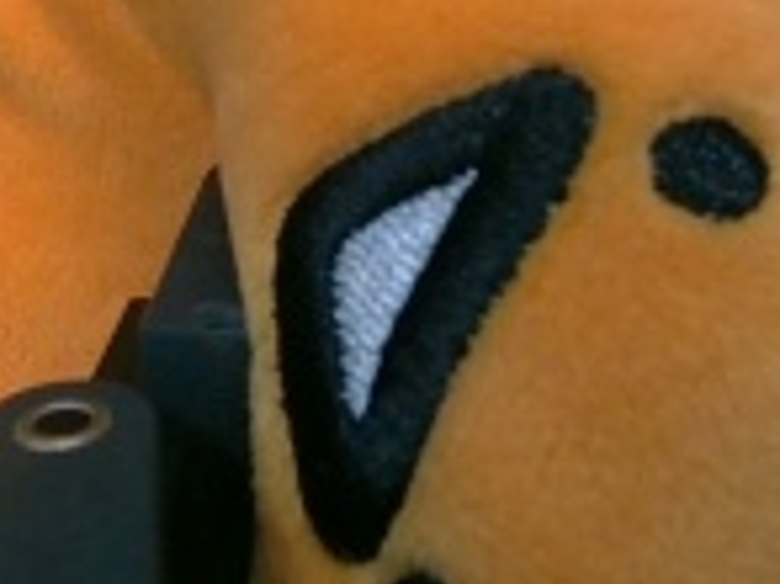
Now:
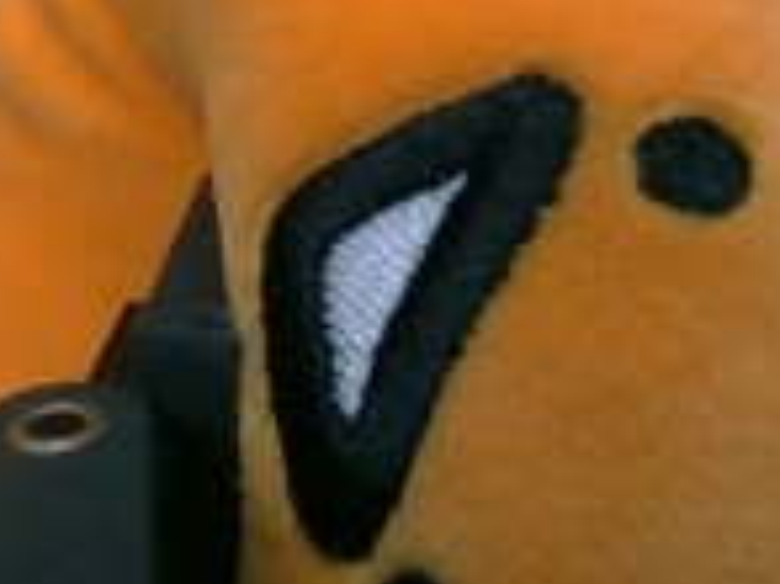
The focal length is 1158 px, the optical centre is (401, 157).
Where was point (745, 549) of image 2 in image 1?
moved
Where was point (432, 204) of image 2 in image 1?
moved
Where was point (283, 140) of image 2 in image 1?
moved
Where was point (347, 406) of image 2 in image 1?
moved
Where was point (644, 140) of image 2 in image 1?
moved
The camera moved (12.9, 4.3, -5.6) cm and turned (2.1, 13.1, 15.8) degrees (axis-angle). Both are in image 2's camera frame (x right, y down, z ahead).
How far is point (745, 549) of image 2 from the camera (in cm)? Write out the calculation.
Same point in image 1: it moved, so can't triangulate
Depth ~ 6.2 cm
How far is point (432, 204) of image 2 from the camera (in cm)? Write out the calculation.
Same point in image 1: it moved, so can't triangulate
Depth ~ 6.9 cm
